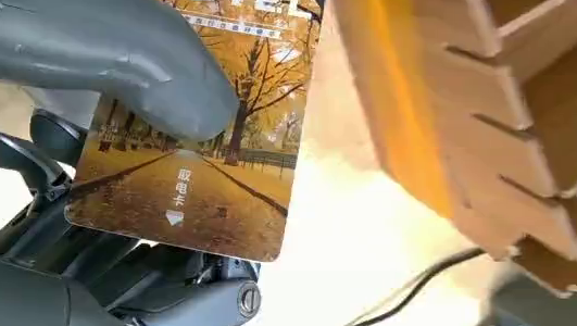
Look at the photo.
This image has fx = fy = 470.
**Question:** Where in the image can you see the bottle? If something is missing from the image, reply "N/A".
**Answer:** N/A

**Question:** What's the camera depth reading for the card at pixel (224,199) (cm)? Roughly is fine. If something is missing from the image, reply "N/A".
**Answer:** 12 cm.

